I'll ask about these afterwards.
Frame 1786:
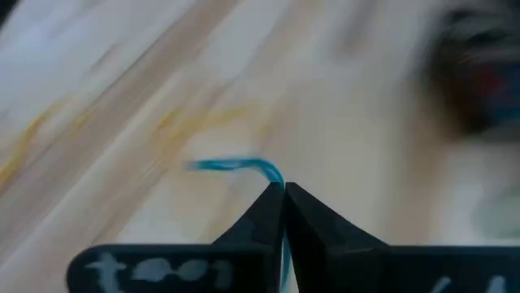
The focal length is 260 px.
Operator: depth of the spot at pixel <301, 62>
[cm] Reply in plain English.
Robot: Depth: 23.0 cm.
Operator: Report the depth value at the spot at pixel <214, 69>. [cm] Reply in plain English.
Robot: Approximately 21.6 cm.
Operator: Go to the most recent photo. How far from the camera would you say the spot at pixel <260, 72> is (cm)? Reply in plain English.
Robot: 21.9 cm from the camera.
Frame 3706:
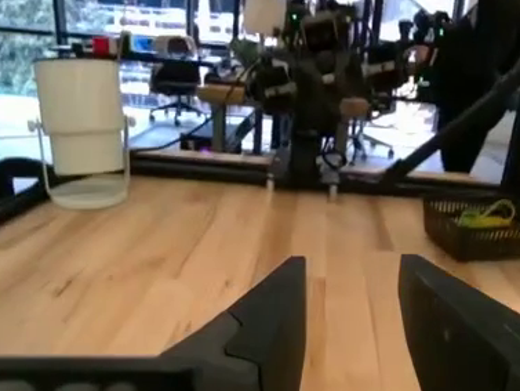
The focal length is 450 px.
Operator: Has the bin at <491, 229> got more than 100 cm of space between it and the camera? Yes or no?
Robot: no
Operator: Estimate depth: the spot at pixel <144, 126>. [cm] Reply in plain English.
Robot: It's 431.7 cm away.
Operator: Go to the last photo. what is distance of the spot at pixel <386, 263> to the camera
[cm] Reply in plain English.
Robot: 52.2 cm, roughly.
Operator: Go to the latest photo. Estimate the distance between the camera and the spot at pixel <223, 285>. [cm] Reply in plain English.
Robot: It's roughly 47.0 cm from the lens.
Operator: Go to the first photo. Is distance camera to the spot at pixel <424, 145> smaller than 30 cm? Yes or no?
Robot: yes
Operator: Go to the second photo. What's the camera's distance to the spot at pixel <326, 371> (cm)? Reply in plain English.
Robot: Looks like 35.2 cm.
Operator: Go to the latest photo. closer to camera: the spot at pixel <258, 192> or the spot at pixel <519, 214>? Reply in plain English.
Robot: Pretty sure it's the spot at pixel <519, 214>.
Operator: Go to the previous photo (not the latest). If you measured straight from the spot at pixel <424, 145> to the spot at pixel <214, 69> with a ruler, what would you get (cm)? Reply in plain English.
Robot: I get 17.5 cm.
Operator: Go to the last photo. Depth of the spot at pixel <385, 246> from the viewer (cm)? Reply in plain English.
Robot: The depth is 56.3 cm.
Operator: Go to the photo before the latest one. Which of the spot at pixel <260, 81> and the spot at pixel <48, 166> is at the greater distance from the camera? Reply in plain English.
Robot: The more distant is the spot at pixel <260, 81>.
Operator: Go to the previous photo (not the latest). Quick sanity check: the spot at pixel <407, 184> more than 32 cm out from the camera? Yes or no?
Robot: no
